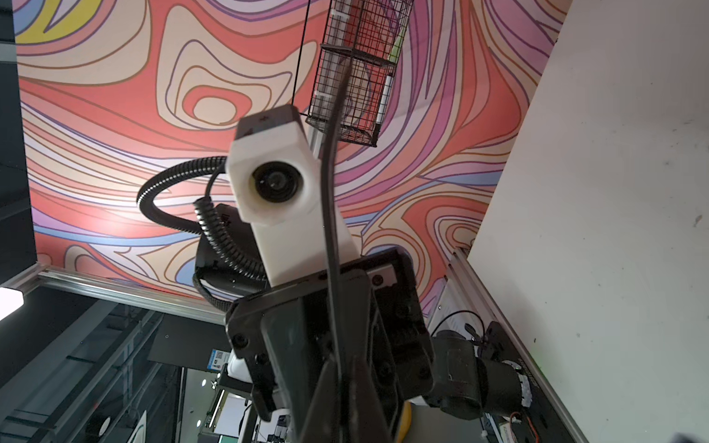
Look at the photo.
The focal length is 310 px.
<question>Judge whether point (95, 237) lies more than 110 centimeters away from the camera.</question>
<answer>no</answer>
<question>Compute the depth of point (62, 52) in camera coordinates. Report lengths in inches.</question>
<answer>22 inches from the camera.</answer>
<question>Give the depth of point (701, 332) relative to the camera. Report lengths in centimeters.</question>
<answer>Approximately 27 centimeters.</answer>
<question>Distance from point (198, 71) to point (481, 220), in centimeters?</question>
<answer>Around 66 centimeters.</answer>
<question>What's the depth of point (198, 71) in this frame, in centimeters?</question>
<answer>Roughly 58 centimeters from the viewpoint.</answer>
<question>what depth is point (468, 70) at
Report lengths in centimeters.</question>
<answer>It's about 59 centimeters away.</answer>
